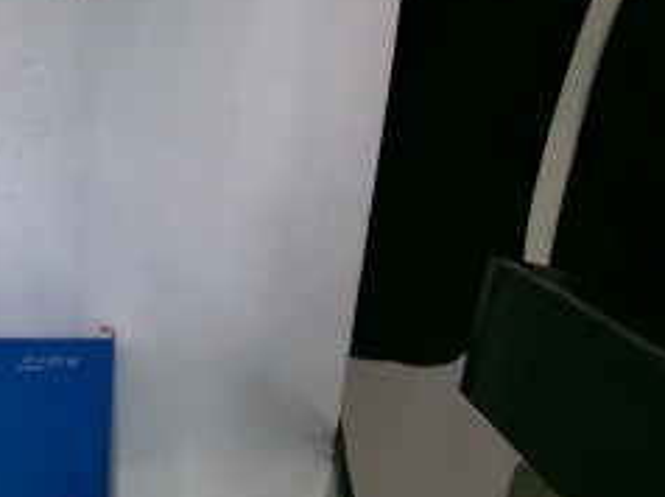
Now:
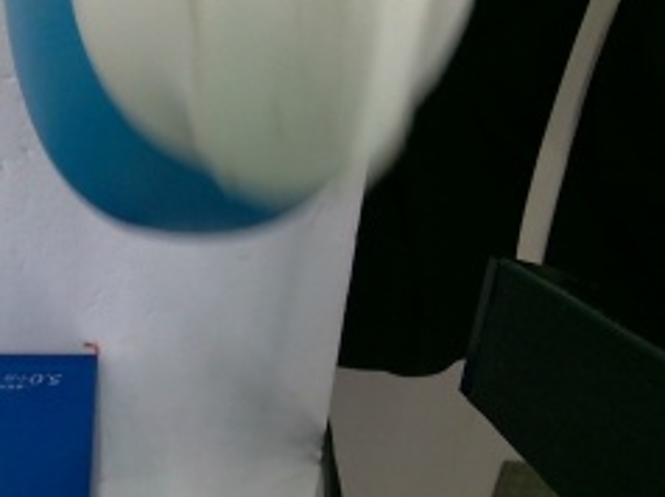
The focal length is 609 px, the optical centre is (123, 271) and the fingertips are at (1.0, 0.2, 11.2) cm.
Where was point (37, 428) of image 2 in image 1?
[57, 406]
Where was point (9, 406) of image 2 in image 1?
[28, 386]
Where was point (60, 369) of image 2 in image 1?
[77, 353]
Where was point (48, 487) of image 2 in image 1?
[69, 459]
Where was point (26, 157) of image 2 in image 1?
[45, 144]
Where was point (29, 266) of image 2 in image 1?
[47, 252]
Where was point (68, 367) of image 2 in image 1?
[85, 350]
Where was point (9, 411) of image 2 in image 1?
[28, 391]
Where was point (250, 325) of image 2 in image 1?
[260, 315]
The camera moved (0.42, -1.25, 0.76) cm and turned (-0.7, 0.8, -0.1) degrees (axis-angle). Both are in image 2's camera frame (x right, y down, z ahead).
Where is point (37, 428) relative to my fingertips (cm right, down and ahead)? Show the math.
Match in image 1: (57, 406)
Lens distortion: small
With the camera's turn undone = (57, 406) rotated by (0.7, -0.8, 0.1) degrees = (48, 398)
Shift in y = 398 - 428 = -30 px
Pixels from centre = 398 - 271 = 127 px
Depth = (focal length · move down - pixels from centre · move ahead) / shift = (609 · (-1.25) - 127 · 0.76) / (-30) = (-761.25 - 96.52) / (-30) = -857.77 / (-30) = 28.6 cm
Right of the camera = (x - centre x) · depth / focal length = (37 - 123) · 28.6 / 609 = -4.0 cm
Down from the camera = (y - centre y) · depth / focal length = (428 - 271) · 28.6 / 609 = 7.4 cm
Offset = (right, down, depth) - fingertips = (-4.0, 7.4, 28.6) - (1.0, 0.2, 11.2) = (-5.0, 7.2, 17.4) cm
Is that point where the fingertips would close? no
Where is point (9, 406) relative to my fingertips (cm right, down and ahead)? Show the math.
Match in image 1: (28, 386)
Lens distortion: small
With the camera's turn undone = (28, 386) rotated by (0.7, -0.8, 0.1) degrees = (19, 378)
Shift in y = 378 - 406 = -28 px
Pixels from centre = 378 - 271 = 107 px
Depth = (focal length · move down - pixels from centre · move ahead) / shift = (609 · (-1.25) - 107 · 0.76) / (-28) = (-761.25 - 81.32) / (-28) = -842.57 / (-28) = 30.1 cm
Right of the camera = (x - centre x) · depth / focal length = (9 - 123) · 30.1 / 609 = -5.6 cm
Down from the camera = (y - centre y) · depth / focal length = (406 - 271) · 30.1 / 609 = 6.7 cm
Offset = (right, down, depth) - fingertips = (-5.6, 6.7, 30.1) - (1.0, 0.2, 11.2) = (-6.6, 6.5, 18.9) cm
Is that point where the fingertips would close? no
